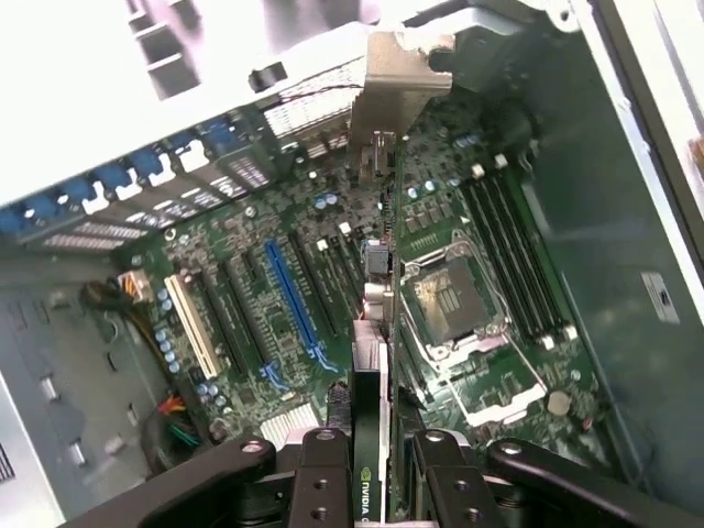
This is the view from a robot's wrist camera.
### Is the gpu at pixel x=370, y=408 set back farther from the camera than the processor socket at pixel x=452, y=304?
no

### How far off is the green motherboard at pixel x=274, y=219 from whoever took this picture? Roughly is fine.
35 cm

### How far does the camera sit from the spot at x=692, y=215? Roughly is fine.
21 cm

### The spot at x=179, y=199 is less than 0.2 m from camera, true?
no

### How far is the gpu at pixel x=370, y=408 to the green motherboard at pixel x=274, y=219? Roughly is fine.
25 cm

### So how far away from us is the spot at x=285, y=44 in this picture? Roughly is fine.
37 cm

